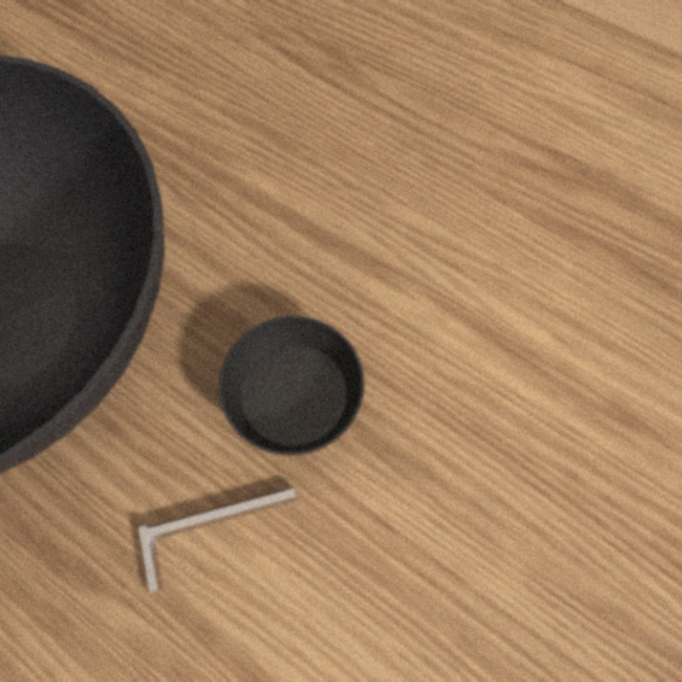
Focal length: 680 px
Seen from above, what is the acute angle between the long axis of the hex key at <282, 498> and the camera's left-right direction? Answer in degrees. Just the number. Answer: 16
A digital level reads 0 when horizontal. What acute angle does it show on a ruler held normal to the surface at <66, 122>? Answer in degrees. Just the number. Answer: 22
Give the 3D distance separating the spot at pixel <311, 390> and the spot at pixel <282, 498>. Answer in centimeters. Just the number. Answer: 4
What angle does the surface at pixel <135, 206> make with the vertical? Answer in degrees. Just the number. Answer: 31
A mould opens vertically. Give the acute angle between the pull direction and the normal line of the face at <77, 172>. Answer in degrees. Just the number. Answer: 48
